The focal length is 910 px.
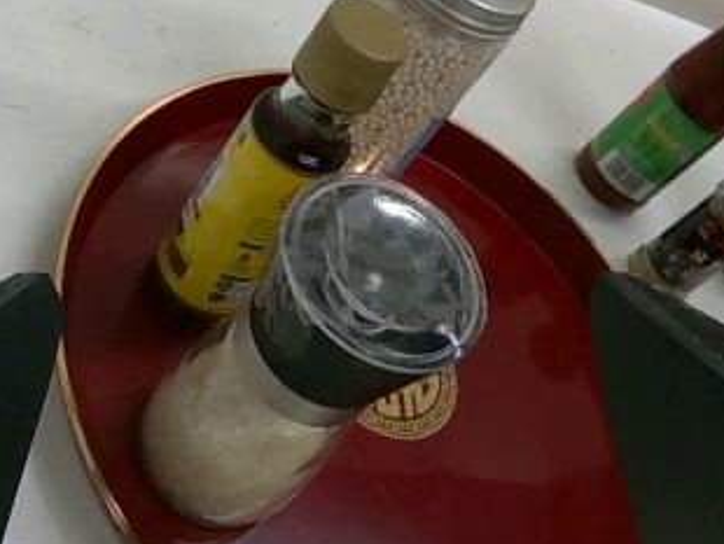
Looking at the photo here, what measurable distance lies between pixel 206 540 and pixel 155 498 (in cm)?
2.3

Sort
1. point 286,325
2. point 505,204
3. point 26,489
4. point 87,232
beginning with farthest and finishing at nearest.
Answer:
point 505,204
point 87,232
point 26,489
point 286,325

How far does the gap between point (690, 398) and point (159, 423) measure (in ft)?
0.77

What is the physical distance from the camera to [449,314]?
24.9 cm

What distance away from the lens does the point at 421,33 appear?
0.33 metres

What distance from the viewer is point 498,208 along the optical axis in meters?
0.51

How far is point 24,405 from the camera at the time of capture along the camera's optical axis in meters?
0.14

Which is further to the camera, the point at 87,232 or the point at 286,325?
the point at 87,232

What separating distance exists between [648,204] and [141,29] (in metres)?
0.34

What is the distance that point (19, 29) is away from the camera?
1.340ft

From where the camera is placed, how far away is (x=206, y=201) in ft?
1.05

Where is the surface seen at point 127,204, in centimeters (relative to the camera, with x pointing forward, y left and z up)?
(38.1, 9.9, 2.9)

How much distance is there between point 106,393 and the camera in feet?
1.09

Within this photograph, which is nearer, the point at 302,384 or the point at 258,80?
the point at 302,384

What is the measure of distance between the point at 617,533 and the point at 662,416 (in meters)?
0.32

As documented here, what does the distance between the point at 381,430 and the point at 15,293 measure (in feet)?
0.87

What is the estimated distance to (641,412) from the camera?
0.417 ft

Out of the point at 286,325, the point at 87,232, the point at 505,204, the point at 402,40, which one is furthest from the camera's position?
the point at 505,204

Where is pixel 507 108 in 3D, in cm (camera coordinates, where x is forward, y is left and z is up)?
(57.2, -9.2, 10.4)

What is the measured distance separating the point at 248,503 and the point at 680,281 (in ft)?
1.03

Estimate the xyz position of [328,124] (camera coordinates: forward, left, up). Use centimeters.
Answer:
(28.6, 1.1, 4.7)

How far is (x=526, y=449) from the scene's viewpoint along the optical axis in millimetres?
420

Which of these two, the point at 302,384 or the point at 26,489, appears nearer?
the point at 302,384
